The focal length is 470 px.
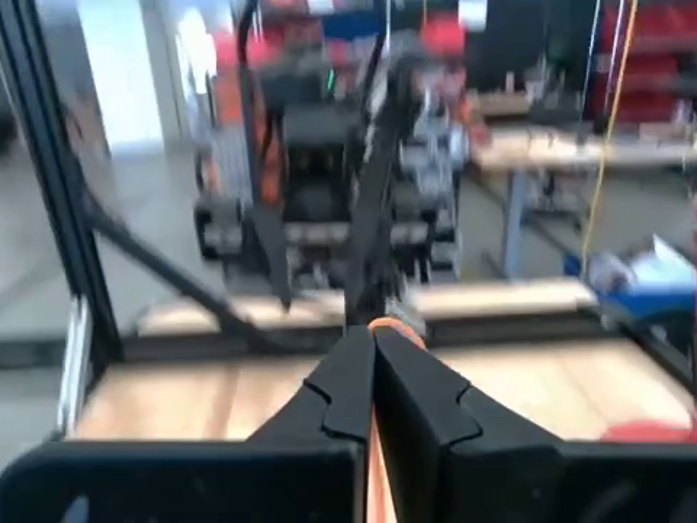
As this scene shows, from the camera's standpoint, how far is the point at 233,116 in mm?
2528

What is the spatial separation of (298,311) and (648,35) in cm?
489.2

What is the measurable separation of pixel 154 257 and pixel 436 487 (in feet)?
1.871

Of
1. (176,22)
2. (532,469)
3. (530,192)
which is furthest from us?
(176,22)

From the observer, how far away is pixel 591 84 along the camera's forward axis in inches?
174.30

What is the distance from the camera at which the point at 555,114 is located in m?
3.258

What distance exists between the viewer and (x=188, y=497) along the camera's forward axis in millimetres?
35

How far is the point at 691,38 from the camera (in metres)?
4.213

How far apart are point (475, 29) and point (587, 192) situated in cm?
180.1

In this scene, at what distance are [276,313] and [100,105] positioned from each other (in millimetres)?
4980

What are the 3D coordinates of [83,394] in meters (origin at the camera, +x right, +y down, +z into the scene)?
(-0.329, 0.165, 0.561)

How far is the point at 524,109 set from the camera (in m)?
3.407

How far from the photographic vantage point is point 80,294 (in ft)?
1.885

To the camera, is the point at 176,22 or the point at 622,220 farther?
the point at 176,22

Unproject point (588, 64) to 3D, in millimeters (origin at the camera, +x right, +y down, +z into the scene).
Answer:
(2194, -1804, 4394)

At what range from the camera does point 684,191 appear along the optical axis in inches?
153.27

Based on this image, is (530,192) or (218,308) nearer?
(218,308)
